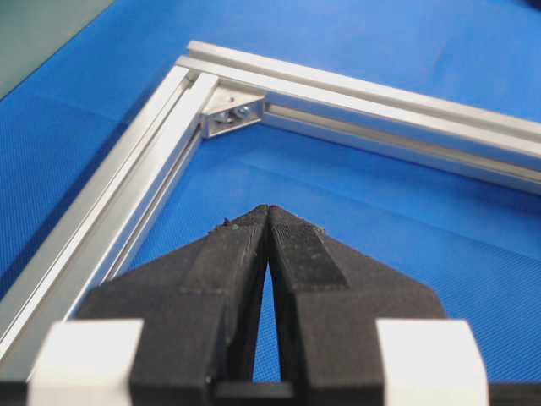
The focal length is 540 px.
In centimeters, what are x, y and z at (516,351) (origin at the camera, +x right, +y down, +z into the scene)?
(11.7, 7.0, 24.6)

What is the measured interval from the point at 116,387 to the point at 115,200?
0.204 meters

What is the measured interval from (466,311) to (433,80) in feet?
0.607

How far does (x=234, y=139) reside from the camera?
32.4 cm

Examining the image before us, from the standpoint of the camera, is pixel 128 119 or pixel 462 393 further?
pixel 128 119

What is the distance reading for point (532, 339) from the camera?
0.250 meters

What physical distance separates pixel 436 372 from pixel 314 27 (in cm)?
38.4

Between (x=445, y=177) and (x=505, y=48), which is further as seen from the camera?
(x=505, y=48)

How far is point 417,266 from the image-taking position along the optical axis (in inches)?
10.73

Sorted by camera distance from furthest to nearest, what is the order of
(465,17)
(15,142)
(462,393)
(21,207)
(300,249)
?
(465,17), (15,142), (21,207), (300,249), (462,393)

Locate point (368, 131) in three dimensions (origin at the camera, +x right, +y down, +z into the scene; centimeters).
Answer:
(6.5, -4.1, 32.1)

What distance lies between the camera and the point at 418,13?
1.446ft

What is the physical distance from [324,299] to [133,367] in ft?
0.088

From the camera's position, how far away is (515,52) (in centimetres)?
41.1

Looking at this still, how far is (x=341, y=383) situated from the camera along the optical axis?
6.0 cm

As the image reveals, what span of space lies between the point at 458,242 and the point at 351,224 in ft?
0.188

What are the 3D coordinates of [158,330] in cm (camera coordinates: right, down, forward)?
(-1.3, 1.7, 6.8)

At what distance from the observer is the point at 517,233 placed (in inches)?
11.48

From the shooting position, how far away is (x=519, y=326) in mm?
254

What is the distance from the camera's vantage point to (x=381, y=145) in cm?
31.8

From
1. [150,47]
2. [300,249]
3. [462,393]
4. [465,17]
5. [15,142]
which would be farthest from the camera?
[465,17]

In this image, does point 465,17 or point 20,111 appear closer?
point 20,111

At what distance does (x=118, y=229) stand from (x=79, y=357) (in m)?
0.183
